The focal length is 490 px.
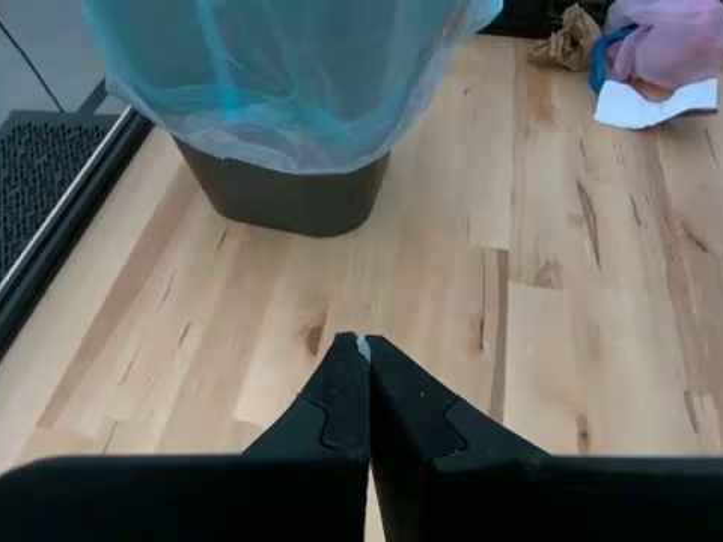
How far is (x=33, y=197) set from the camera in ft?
2.313

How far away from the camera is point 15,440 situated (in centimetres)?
30.7

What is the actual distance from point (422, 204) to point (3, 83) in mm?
2316

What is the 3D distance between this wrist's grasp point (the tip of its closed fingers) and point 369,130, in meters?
0.204

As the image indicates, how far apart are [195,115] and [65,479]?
29.2 centimetres

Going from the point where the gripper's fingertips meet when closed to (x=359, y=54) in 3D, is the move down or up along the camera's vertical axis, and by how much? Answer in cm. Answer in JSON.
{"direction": "up", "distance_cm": 13.1}

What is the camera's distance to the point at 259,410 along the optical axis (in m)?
0.326

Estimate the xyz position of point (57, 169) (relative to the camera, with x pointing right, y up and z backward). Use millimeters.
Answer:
(-485, 162, -743)

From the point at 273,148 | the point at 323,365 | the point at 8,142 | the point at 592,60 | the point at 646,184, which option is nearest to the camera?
the point at 323,365

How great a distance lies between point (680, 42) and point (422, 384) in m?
0.580

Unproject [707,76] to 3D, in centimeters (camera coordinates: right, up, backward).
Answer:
(35.8, 20.3, -53.2)

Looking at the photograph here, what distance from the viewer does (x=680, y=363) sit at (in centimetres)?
35.6

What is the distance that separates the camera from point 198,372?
1.115 feet

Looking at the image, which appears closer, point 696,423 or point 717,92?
point 696,423

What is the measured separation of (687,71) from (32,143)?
92.3 centimetres

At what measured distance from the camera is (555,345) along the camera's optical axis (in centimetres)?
36.2

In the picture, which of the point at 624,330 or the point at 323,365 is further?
the point at 624,330

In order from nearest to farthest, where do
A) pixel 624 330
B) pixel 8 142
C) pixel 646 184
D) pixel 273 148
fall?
pixel 273 148
pixel 624 330
pixel 646 184
pixel 8 142

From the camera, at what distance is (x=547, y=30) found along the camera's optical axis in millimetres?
595

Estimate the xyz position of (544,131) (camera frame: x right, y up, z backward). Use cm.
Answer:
(18.2, 13.9, -50.2)

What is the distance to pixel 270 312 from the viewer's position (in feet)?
1.218

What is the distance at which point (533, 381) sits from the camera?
34.4 centimetres

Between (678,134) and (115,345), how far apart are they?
0.554m

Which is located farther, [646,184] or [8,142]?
[8,142]

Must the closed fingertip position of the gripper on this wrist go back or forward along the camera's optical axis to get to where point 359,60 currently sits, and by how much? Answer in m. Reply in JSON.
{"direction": "forward", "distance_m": 0.144}

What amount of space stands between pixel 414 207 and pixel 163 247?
222 millimetres

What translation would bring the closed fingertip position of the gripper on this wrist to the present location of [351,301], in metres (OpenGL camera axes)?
(-0.010, -0.004, -0.269)
